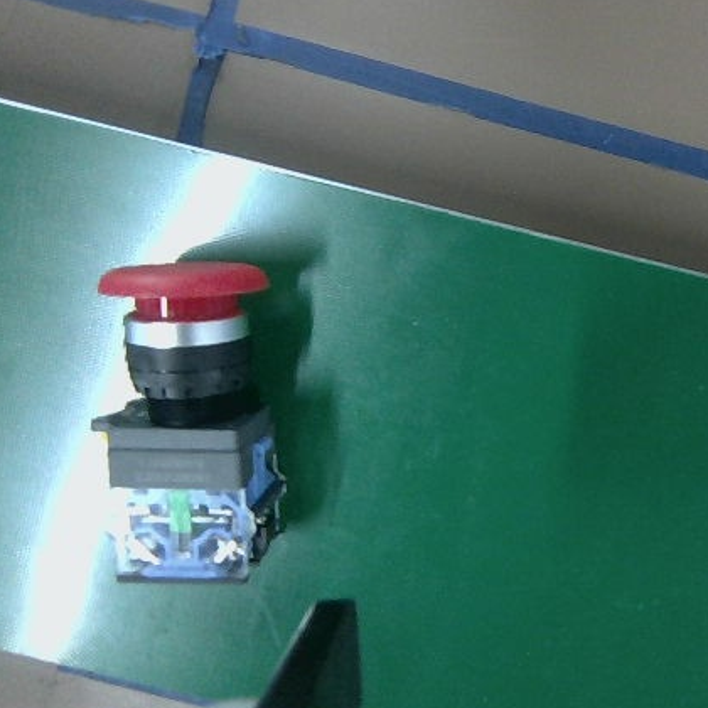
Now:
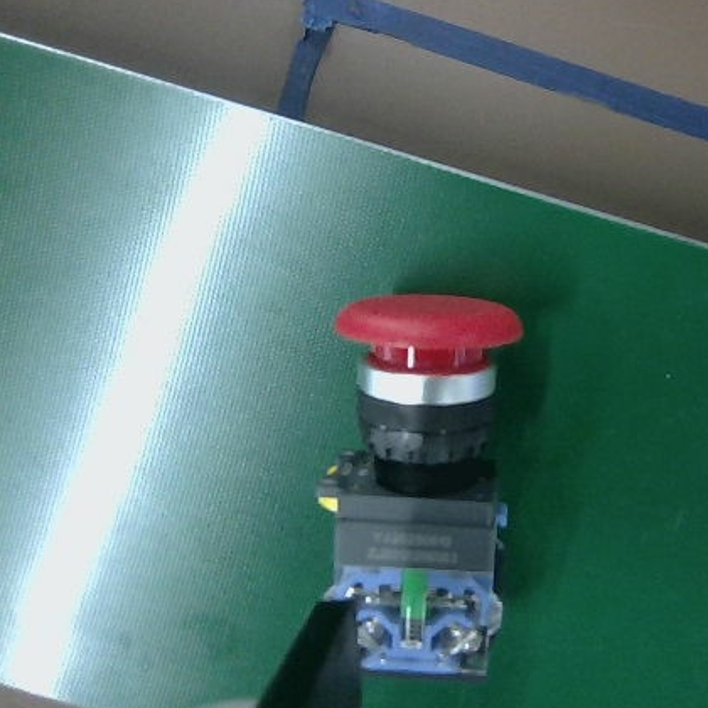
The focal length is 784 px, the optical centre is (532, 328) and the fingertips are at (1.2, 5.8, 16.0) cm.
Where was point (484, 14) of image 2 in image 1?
[357, 37]
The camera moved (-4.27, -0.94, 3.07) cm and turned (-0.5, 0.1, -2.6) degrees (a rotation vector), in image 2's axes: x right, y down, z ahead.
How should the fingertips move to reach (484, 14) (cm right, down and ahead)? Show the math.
In image 1: (357, 37)
Lens distortion: small
Corrected for the turn = (357, 37) rotated by (0.5, -0.1, 2.6) degrees = (369, 21)
Parallax in x = 369 − 484 = -115 px
Pixels from centre = 369 − 532 = -163 px
Depth = (focal length × move right − pixels from centre × move ahead) ÷ parallax = (784 × (-4.27) − (-163) × 3.07) ÷ (-115) = (-3347.68 − (-500.41)) ÷ (-115) = -2847.27 ÷ (-115) = 24.8 cm
Right of the camera = (x − centre x) × depth ÷ focal length = (484 − 532) × 24.8 ÷ 784 = -1.5 cm
Down from the camera = (y − centre y) × depth ÷ focal length = (14 − 328) × 24.8 ÷ 784 = -9.9 cm
From the fingertips = (right, down, depth) − fingertips = (-1.5, -9.9, 24.8) − (1.2, 5.8, 16.0) = (-2.7, -15.7, 8.8) cm
Between the fingers? no
